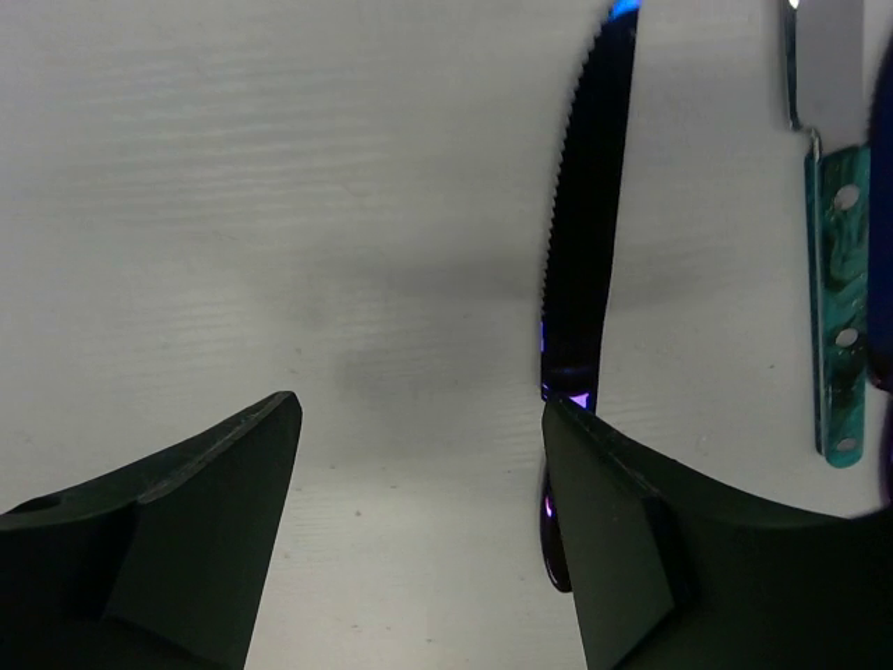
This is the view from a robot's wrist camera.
Nudge the teal-handled knife seen at (836, 307) a little rightward in the picture: are the dark blue knife seen at (588, 237) and the teal-handled knife seen at (836, 307) then closer together or further apart?
(A) further apart
(B) closer together
A
Was the camera aimed too far right to have the teal-handled knife seen at (836, 307) centred?
(A) no
(B) yes
A
If the left and right halves of the photo were swapped, would the dark blue knife seen at (588, 237) end up in the left half?
(A) yes
(B) no
A
